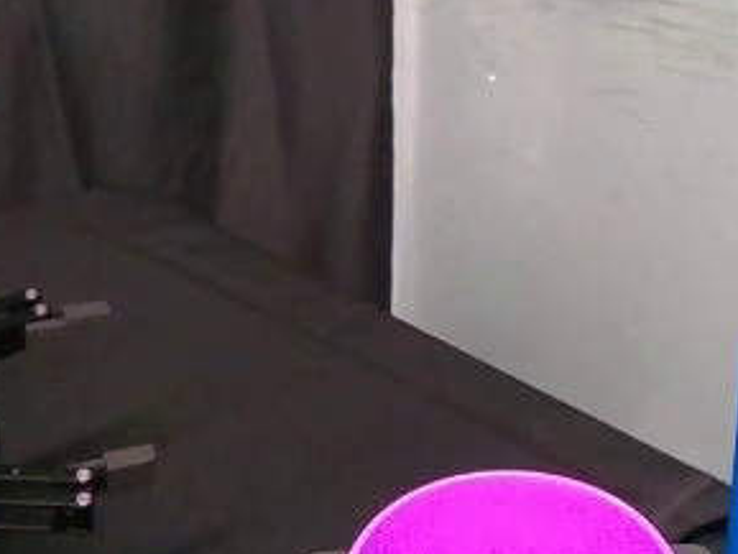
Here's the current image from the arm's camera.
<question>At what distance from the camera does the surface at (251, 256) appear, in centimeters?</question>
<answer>Roughly 75.4cm.</answer>
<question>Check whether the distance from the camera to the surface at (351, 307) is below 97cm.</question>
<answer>Yes.</answer>
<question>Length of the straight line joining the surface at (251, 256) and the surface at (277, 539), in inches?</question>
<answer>Roughly 12.2in.</answer>
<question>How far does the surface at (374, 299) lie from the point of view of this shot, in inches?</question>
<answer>Roughly 41.5in.</answer>
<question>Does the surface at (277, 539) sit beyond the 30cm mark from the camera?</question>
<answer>Yes.</answer>
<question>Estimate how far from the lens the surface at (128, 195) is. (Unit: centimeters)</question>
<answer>Roughly 86.9cm.</answer>
